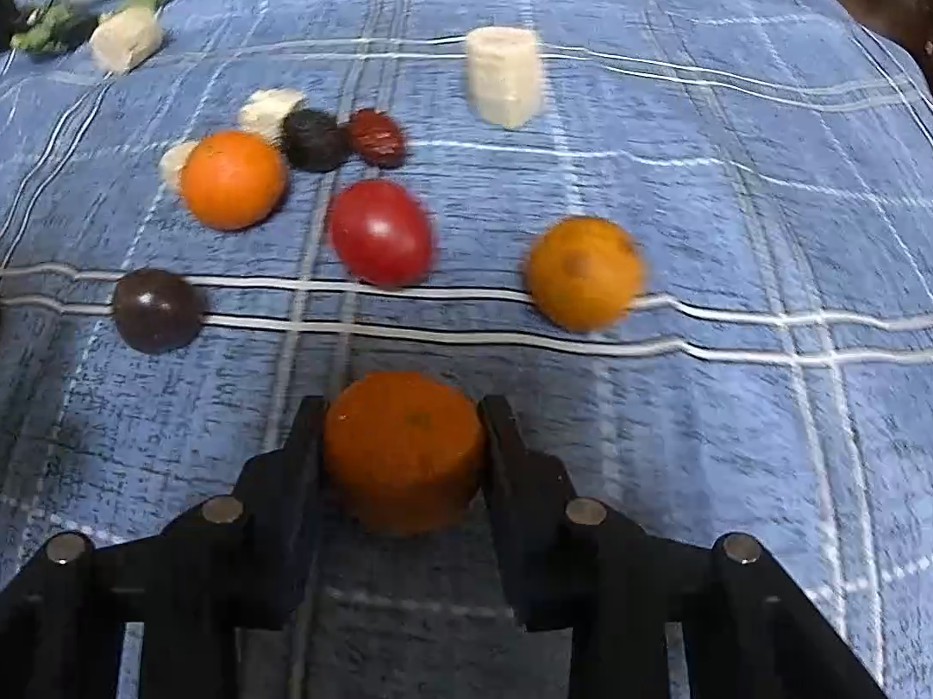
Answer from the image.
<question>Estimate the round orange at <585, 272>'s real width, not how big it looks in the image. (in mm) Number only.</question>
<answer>27</answer>
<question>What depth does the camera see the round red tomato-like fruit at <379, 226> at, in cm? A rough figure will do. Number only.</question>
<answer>13</answer>
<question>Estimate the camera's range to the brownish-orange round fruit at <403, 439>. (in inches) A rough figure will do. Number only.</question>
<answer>4</answer>
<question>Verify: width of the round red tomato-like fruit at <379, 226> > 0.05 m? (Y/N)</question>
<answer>N</answer>
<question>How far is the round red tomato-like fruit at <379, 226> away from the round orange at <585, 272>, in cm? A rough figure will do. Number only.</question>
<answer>5</answer>
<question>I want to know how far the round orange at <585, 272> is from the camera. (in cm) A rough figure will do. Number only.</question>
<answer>12</answer>
